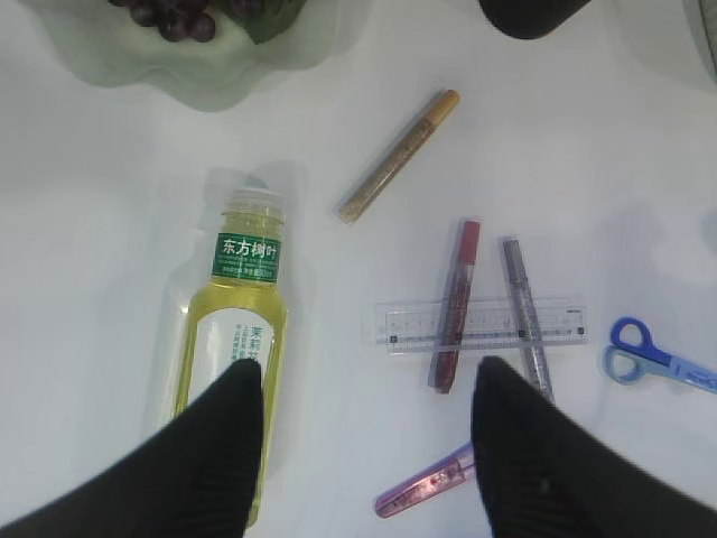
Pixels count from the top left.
Measured in 3D, the distance from pixel (699, 308) to the ruler at (482, 325) is 200 mm.
Looking at pixel (188, 390) and the ruler at (482, 325), what sits nearer the lens is pixel (188, 390).
Relative to the camera, pixel (180, 260) sits at a depth of 374 mm.
Looking at pixel (119, 383) and pixel (566, 160), the one further back is pixel (566, 160).
Pixel (699, 308) lies at roughly 467 mm from the camera.
Relative to the camera, pixel (348, 367) sits at a depth of 398 mm.
The camera is separated from pixel (641, 385) by 451 mm.
